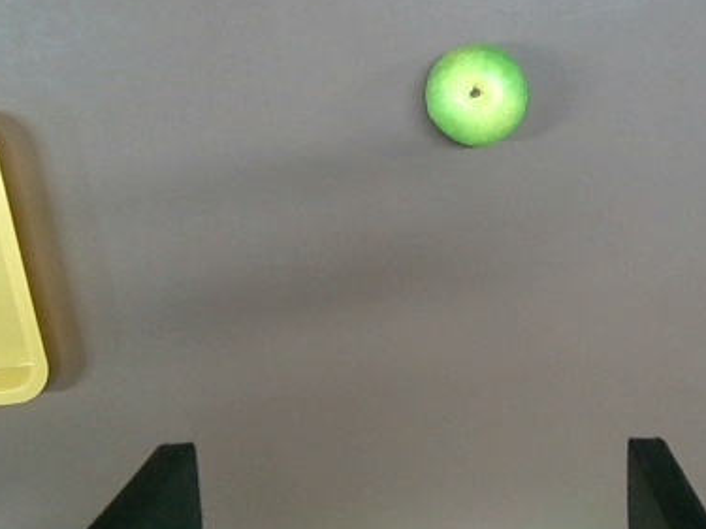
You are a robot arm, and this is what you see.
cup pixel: Not in the image
apple in view: YES
